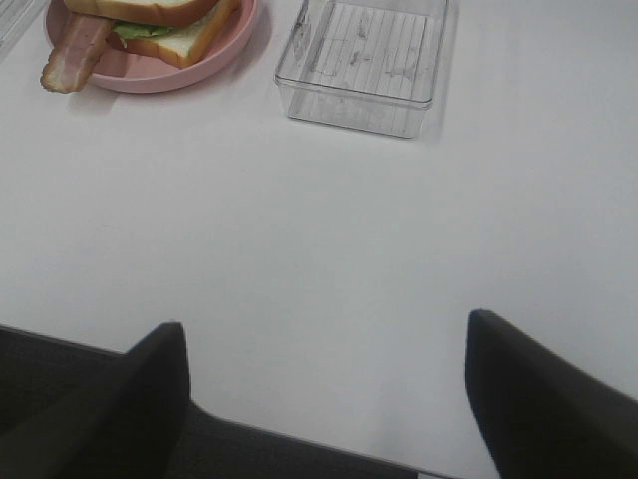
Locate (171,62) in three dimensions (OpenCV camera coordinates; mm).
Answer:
(-140, -151, 478)

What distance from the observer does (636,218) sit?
0.400 metres

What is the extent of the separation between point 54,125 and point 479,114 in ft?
1.264

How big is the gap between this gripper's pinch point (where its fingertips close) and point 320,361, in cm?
22.9

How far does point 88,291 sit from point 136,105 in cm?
18.6

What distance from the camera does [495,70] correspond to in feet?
1.603

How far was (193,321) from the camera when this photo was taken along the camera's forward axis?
35.6 cm

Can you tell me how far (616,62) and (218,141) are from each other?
1.290ft

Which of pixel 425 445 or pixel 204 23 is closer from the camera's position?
pixel 425 445

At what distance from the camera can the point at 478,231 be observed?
0.394m

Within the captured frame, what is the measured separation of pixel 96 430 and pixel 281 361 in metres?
0.273

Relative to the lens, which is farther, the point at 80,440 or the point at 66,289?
the point at 66,289

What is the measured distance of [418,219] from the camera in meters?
0.400

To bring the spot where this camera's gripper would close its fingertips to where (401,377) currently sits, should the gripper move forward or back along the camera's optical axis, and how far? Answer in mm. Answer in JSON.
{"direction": "forward", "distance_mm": 214}

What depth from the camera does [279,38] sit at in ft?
1.682

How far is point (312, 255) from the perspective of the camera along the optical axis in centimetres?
38.3

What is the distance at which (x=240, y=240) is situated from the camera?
390 millimetres

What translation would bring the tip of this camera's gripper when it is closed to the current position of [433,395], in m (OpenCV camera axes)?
(0.075, 0.083, 0.208)

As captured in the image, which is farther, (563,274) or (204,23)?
(204,23)

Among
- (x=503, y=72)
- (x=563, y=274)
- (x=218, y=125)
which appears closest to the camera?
(x=563, y=274)

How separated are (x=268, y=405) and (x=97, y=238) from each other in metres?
0.188

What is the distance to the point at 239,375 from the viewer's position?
0.336 m

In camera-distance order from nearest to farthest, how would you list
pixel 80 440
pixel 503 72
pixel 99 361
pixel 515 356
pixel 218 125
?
pixel 80 440
pixel 515 356
pixel 99 361
pixel 218 125
pixel 503 72

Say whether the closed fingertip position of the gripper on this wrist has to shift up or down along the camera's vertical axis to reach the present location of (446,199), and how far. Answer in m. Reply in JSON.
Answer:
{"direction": "up", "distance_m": 0.050}

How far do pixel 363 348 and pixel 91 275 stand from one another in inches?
8.20

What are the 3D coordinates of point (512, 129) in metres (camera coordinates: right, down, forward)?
(0.174, -0.083, 0.449)

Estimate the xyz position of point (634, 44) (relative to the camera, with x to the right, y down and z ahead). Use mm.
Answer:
(318, -178, 507)
